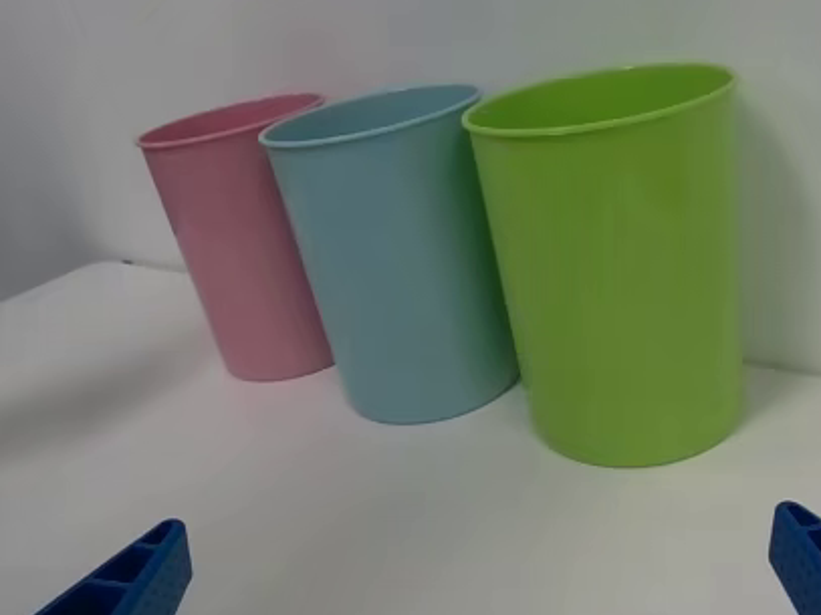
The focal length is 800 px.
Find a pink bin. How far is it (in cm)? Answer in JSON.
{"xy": [245, 234], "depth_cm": 64.1}
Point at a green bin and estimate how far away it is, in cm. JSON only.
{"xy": [622, 263], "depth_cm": 44.0}
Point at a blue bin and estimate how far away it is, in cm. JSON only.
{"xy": [398, 255], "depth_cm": 53.6}
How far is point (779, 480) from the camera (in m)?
0.466
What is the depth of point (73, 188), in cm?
107.6
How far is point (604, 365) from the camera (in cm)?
47.6
